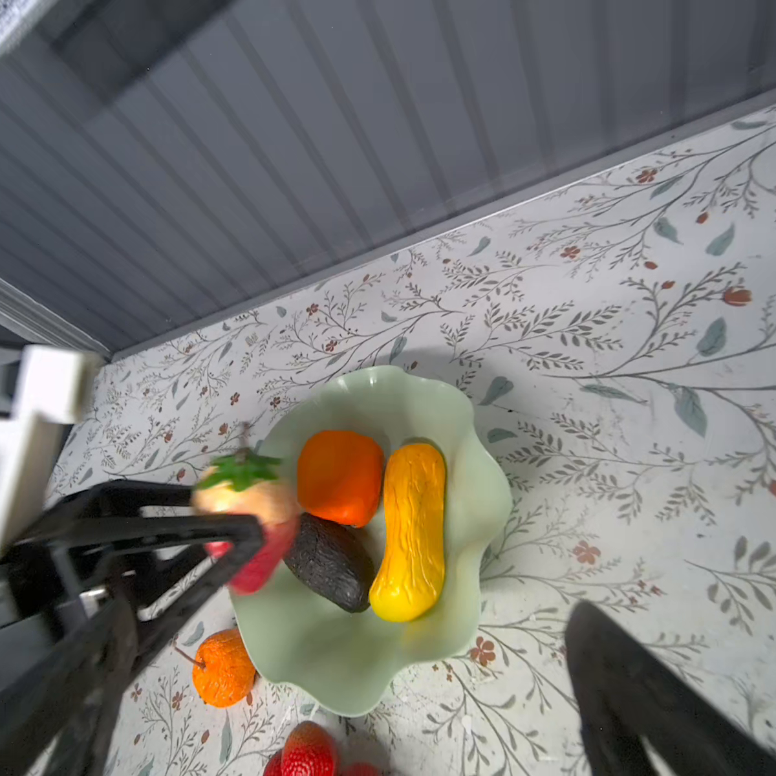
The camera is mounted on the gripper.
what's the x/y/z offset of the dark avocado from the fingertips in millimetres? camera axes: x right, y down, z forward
(-14, 78, 224)
